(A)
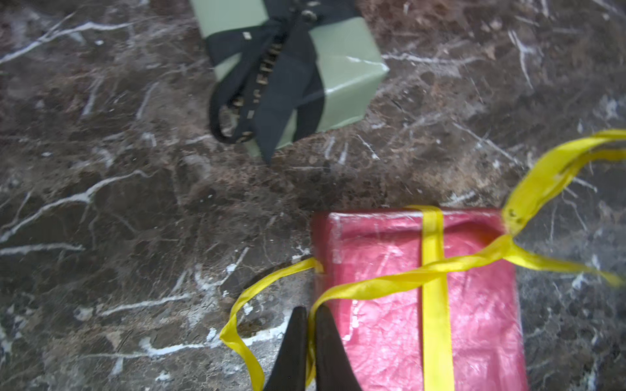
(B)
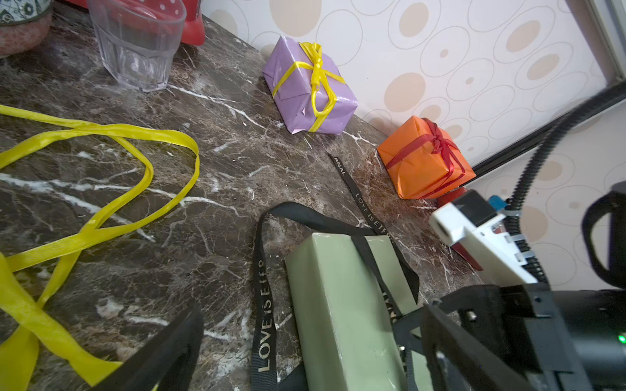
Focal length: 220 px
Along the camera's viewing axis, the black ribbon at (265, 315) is 22cm out.
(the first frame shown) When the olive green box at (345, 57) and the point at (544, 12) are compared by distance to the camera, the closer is the olive green box at (345, 57).
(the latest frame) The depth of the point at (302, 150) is 39cm.
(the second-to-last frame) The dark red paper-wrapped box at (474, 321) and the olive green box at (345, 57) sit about 20cm from each other.
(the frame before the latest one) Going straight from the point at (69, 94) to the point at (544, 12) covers 55cm.
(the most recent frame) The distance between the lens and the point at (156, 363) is 7cm.
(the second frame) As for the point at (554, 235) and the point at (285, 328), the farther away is the point at (554, 235).
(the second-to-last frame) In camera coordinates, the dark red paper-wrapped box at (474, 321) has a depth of 15cm.
